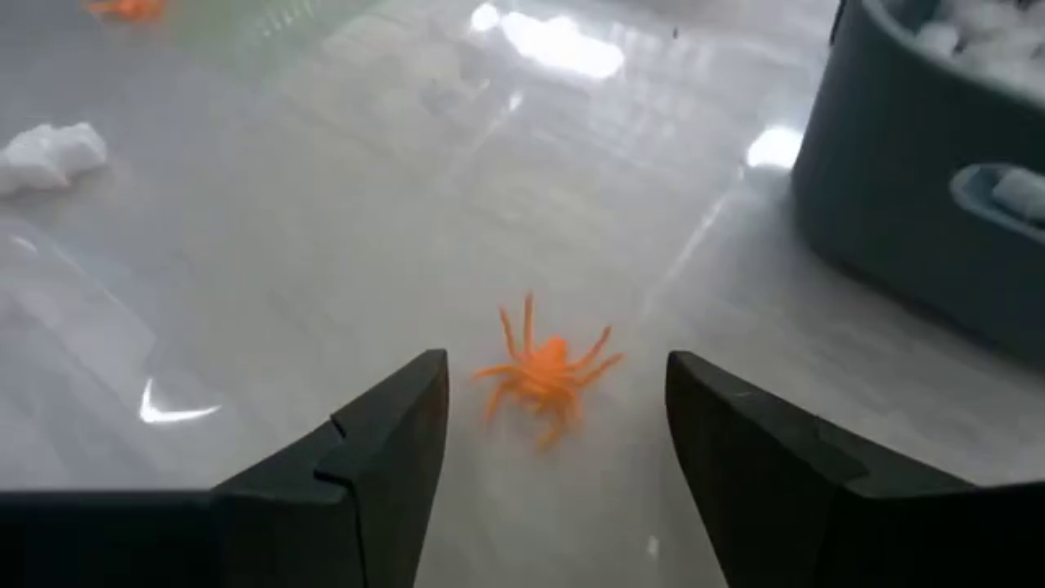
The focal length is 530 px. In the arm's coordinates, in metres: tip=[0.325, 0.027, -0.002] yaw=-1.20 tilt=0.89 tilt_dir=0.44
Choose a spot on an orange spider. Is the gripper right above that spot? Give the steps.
Orange spider: at (539, 369)
Spot straight below the gripper: (570, 407)
Gap right in the image: about -0.007 m
Gap up in the image: about 0.009 m
Image right, in the arm's axes = (cos(yaw), sin(yaw)) = (cos(-1.20), sin(-1.20)) = (0.362, -0.932)
Image up, in the arm's axes = (-sin(yaw), cos(yaw)) = (0.932, 0.362)
Move = gap right * image right + gap up * image up = -0.007 * (0.362, -0.932) + 0.009 * (0.932, 0.362) = (0.006, 0.010) m
Target = tip + move = (0.325, 0.027) + (0.006, 0.010) = (0.331, 0.037) m
Length of the move = sqrt(0.006^2 + 0.010^2) = 0.012 m
Lined up (within 0.02 m)? 0.012 < 0.02, so yes
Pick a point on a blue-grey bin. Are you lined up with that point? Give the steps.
Blue-grey bin: at (939, 164)
Spot straight below the gripper: (570, 407)
Gap right in the image: about 0.066 m
Gap up in the image: about 0.027 m
Image right, in the arm's axes = (cos(yaw), sin(yaw)) = (cos(-1.20), sin(-1.20)) = (0.362, -0.932)
Image up, in the arm's axes = (-sin(yaw), cos(yaw)) = (0.932, 0.362)
Move = gap right * image right + gap up * image up = 0.066 * (0.362, -0.932) + 0.027 * (0.932, 0.362) = (0.049, -0.052) m
Target = tip + move = (0.325, 0.027) + (0.049, -0.052) = (0.374, -0.025) m
Length of the move = sqrt(0.049^2 + (-0.052)^2) = 0.071 m
Lined up (within 0.02 m)? 0.071 >= 0.02, so no
